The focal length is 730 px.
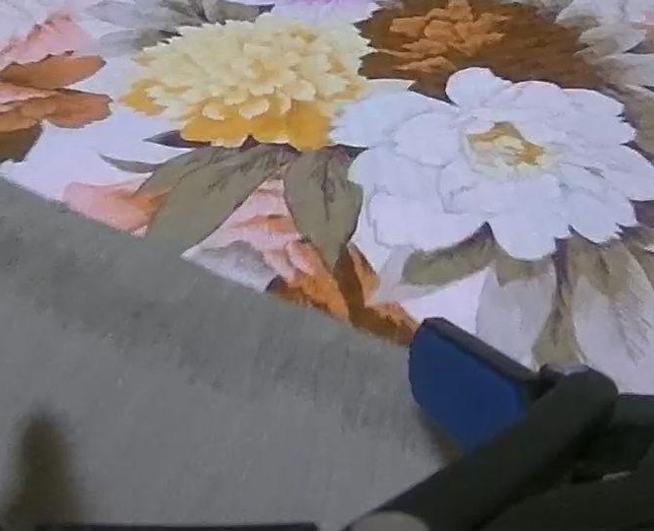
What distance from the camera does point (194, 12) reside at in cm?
39.3

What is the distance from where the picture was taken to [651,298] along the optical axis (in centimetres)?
26.1

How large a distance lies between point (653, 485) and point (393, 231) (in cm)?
21.3

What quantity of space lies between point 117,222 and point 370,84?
0.486 feet

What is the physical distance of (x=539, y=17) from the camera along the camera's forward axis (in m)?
0.424

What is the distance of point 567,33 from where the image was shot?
16.20 inches

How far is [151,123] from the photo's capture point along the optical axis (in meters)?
0.313

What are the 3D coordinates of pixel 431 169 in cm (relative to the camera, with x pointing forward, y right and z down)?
(30.5, 4.4, -3.9)

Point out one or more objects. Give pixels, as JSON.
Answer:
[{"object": "pants", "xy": [19, 299]}]

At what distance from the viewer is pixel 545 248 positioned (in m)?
0.276

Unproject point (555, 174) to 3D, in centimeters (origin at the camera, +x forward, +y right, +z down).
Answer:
(31.0, 10.0, -3.6)

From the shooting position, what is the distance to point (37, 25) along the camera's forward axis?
14.56 inches

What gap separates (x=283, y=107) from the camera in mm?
329

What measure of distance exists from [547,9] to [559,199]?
0.637ft

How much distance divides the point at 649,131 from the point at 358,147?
154 millimetres
